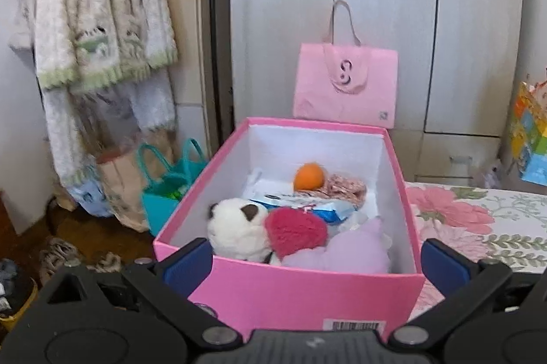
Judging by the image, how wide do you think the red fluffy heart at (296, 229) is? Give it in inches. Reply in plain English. In reality, the red fluffy heart at (296, 229) is 2.3 in wide.
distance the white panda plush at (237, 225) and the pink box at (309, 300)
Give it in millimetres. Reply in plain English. Measured point to point, the white panda plush at (237, 225) and the pink box at (309, 300) are 128 mm apart.
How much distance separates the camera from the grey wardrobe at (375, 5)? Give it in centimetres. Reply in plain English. Looking through the camera, the grey wardrobe at (375, 5) is about 96.6 cm away.
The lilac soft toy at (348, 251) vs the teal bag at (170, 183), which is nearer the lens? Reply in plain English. Of the lilac soft toy at (348, 251) and the teal bag at (170, 183), the camera is closer to the lilac soft toy.
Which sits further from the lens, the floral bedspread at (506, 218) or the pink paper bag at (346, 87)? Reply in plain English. Ranking the pink paper bag at (346, 87) and the floral bedspread at (506, 218) by depth, the farther comes out as the pink paper bag.
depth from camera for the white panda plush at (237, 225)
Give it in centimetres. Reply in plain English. The estimated depth of the white panda plush at (237, 225) from the camera is 32.1 cm.
